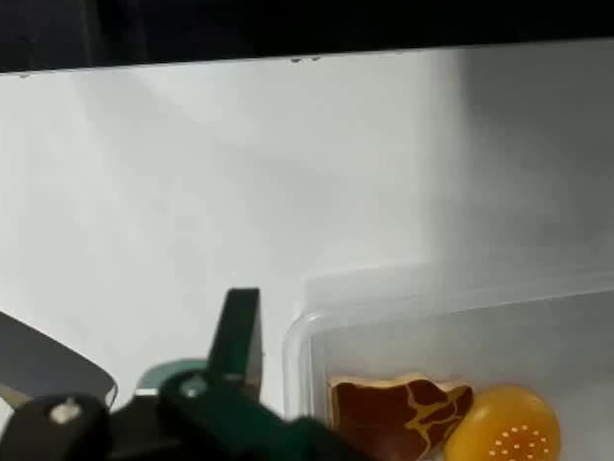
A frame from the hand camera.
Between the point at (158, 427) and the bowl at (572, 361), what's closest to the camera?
The point at (158, 427)

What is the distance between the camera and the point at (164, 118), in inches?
About 14.1 in

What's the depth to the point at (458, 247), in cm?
About 39.4 cm

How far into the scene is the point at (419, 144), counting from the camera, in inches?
About 14.9 in

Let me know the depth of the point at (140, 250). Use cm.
About 37.0 cm

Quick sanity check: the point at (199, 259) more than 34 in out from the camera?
Nope

